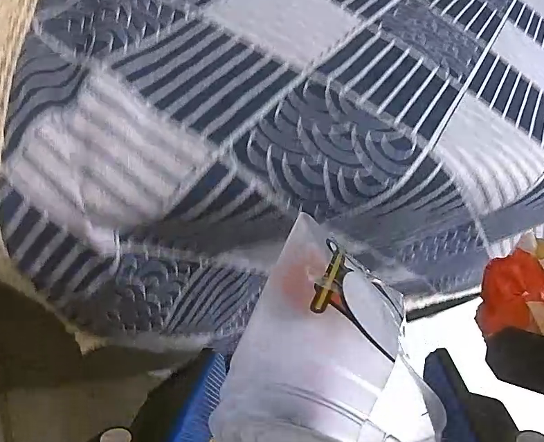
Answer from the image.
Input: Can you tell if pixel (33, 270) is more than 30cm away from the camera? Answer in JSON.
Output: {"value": false}
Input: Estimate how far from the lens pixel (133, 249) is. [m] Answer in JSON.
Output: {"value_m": 0.200}
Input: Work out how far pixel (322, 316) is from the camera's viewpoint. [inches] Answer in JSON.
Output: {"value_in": 3.8}
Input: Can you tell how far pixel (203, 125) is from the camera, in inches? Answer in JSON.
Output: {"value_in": 7.3}
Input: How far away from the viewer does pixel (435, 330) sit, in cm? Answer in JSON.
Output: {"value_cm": 107.8}
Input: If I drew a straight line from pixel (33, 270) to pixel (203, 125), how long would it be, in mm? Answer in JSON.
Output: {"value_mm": 102}
